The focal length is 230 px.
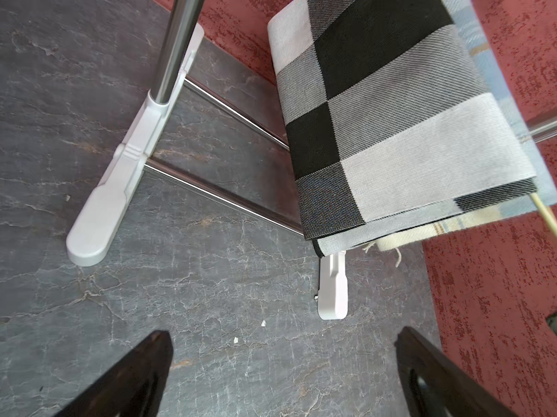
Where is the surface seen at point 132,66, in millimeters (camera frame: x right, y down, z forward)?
(-219, -201, 356)

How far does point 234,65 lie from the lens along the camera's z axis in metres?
0.491

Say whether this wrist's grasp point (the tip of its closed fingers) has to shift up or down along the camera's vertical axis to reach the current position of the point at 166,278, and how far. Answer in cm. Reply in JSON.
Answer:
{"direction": "down", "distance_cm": 3.2}

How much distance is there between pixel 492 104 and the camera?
0.212 metres

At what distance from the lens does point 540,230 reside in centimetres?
60.2

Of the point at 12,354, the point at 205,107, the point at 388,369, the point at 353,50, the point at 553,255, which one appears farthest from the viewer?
the point at 553,255

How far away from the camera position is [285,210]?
0.455 metres

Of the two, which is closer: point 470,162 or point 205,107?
point 470,162

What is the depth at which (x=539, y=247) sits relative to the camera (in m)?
0.596

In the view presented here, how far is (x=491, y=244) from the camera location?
67.6cm

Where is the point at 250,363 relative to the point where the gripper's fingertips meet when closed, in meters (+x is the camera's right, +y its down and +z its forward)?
(-0.040, 0.149, 0.229)

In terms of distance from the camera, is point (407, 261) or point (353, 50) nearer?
point (353, 50)

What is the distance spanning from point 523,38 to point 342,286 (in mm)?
584

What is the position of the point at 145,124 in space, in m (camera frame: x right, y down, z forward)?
(-0.166, -0.099, 0.296)

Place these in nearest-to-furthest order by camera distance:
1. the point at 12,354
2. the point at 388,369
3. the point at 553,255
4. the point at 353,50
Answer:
the point at 12,354 → the point at 353,50 → the point at 388,369 → the point at 553,255

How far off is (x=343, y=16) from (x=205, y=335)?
0.421m

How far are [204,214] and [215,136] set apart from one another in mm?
135

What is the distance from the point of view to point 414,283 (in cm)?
66.2

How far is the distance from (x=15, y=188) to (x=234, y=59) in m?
0.414

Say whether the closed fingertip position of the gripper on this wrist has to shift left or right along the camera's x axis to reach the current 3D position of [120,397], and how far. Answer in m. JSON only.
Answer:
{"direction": "left", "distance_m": 0.047}

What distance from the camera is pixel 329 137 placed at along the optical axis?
29.6cm

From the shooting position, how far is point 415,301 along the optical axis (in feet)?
2.092

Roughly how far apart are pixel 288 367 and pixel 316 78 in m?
0.395

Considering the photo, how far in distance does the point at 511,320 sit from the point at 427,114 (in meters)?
0.685

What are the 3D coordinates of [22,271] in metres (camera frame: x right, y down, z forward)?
(-0.245, 0.057, 0.229)

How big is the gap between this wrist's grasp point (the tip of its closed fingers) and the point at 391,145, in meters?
0.232

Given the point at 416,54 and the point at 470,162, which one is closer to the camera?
the point at 470,162
